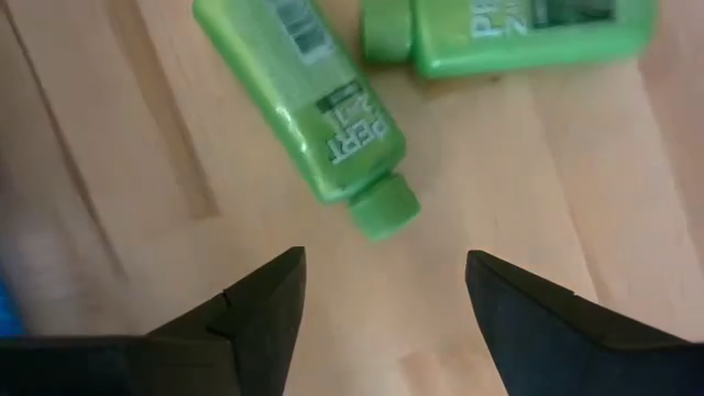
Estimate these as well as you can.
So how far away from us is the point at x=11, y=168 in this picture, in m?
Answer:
Roughly 0.13 metres.
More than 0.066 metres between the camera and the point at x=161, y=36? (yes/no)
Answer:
Yes
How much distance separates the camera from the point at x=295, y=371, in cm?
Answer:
Looks like 14 centimetres.
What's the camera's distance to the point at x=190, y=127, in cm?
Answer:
I'd say 14 centimetres.
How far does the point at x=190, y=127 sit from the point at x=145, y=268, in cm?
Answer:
roughly 6 centimetres
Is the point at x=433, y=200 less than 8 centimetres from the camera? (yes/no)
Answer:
No
